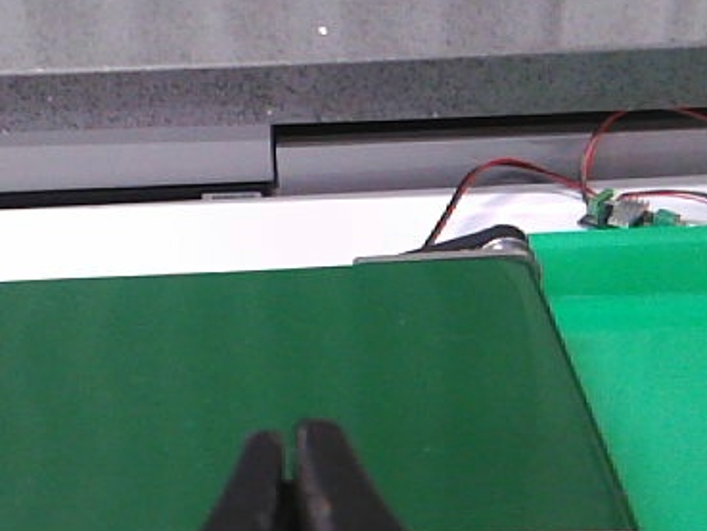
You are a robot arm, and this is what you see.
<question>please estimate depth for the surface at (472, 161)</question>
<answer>59.7 cm or so.</answer>
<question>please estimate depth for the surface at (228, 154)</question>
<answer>58.4 cm or so.</answer>
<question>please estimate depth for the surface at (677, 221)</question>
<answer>54.1 cm or so.</answer>
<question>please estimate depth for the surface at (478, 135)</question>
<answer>58.7 cm or so.</answer>
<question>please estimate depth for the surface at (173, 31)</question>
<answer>58.1 cm or so.</answer>
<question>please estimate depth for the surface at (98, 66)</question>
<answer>53.4 cm or so.</answer>
